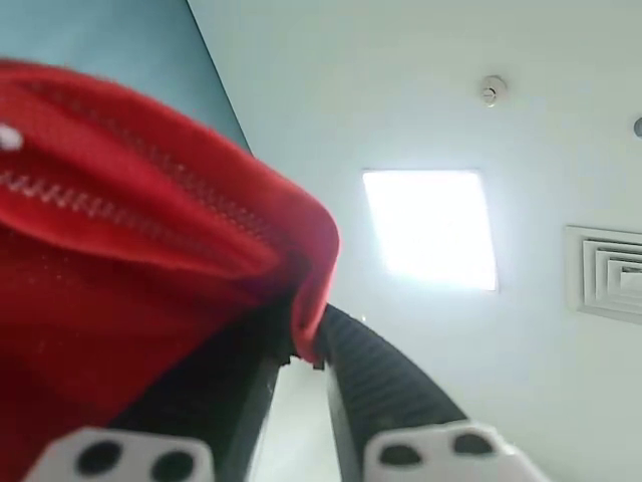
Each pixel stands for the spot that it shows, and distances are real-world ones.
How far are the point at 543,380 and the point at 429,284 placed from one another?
0.725 metres

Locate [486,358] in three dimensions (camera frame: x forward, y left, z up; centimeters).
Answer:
(243.3, -83.3, -63.0)

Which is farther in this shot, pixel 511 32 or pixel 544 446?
pixel 544 446

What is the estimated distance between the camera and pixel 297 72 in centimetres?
204.6

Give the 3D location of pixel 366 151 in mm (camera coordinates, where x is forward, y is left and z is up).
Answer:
(2075, -165, 414)

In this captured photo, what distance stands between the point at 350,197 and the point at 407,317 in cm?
81.0

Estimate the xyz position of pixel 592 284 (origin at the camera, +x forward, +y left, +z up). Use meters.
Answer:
(1.809, -1.042, -0.172)

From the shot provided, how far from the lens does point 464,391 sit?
8.847 feet

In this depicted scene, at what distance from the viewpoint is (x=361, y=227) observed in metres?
2.398

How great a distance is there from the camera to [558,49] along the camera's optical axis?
1.395m

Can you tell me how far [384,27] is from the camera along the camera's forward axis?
1.681 meters

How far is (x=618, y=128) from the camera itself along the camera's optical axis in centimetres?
142.6

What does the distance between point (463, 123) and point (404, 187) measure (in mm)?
437

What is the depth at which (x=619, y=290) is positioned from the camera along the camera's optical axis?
1757mm

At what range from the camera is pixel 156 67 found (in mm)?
2138

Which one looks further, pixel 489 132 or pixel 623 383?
pixel 623 383

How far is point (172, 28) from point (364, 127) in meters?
1.048

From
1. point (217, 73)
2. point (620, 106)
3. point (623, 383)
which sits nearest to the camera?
point (620, 106)

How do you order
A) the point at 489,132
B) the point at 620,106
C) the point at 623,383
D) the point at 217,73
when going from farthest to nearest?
the point at 217,73
the point at 623,383
the point at 489,132
the point at 620,106

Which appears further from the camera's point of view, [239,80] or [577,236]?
[239,80]

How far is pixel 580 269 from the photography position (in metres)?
1.799

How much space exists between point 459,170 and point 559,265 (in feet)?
1.830

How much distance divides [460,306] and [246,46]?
1.649 meters
